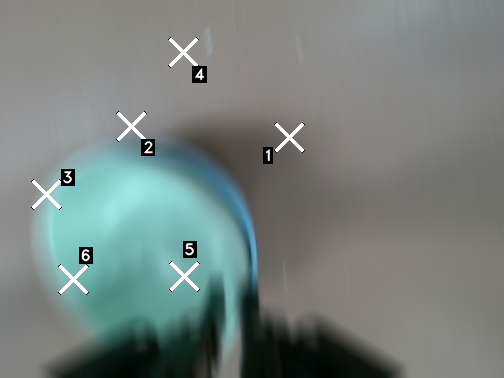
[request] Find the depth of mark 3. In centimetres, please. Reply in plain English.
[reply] It's about 25.9 cm away.
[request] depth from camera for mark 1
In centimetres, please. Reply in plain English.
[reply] That's 21.1 cm.
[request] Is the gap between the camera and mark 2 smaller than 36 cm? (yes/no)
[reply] yes
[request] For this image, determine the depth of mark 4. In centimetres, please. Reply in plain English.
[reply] Around 20.3 cm.
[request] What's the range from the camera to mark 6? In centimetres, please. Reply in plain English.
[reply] I'd say 18.1 cm.
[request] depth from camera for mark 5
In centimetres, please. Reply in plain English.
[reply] The depth is 20.2 cm.
